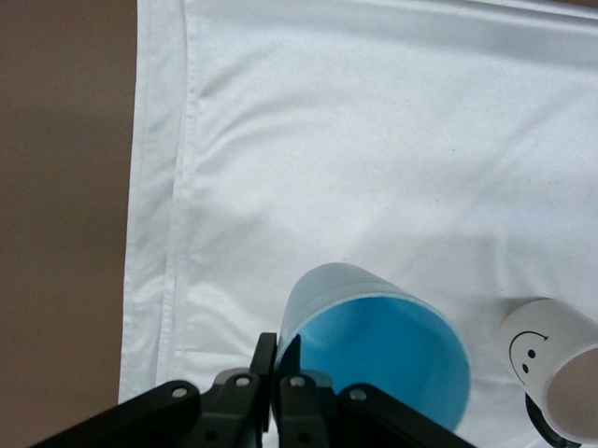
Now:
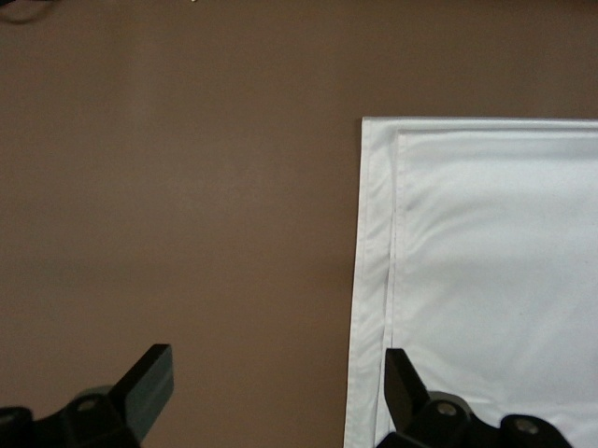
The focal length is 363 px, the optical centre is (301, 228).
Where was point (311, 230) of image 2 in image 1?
[70, 110]
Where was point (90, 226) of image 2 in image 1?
out of view
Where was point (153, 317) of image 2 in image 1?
out of view
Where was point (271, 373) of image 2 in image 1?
[26, 298]
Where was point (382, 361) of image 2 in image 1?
[163, 299]
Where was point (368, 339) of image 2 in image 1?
[147, 269]
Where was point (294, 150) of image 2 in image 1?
out of view
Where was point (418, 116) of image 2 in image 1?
out of view
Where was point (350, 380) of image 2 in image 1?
[126, 318]
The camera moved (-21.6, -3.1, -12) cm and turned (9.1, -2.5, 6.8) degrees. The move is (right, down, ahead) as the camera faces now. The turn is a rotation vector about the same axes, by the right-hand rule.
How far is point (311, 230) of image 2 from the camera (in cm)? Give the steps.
Same point in image 1: (70, 110)
Lens distortion: small
Corrected for the turn = (70, 110) rotated by (-9.1, 2.5, -6.8) degrees = (90, 198)
Shift in x = 90 - 311 = -221 px
Pixels from centre = 90 - 301 = -211 px
Depth = (focal length · move right - pixels from centre · move ahead) / shift = (363 · (-21.6) - (-211) · (-12)) / (-221) = (-7840.8 - 2532) / (-221) = -10372.8 / (-221) = 46.9 cm
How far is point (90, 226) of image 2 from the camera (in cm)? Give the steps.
Same point in image 1: out of view, so can't triangulate
Estimated depth ≈ 48.6 cm
